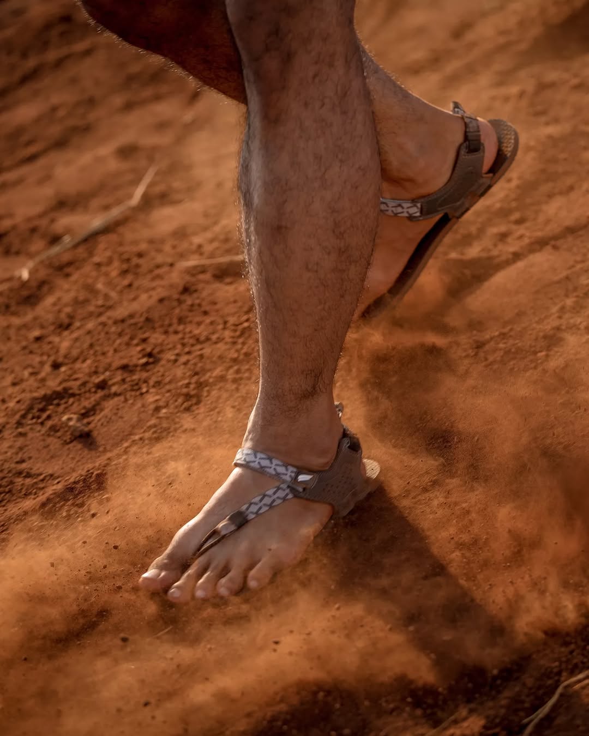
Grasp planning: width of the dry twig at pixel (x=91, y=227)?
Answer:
~14 mm
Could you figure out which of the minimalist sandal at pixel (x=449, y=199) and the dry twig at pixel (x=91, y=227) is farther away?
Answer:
The dry twig
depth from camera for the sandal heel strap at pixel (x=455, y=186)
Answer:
~1048 mm
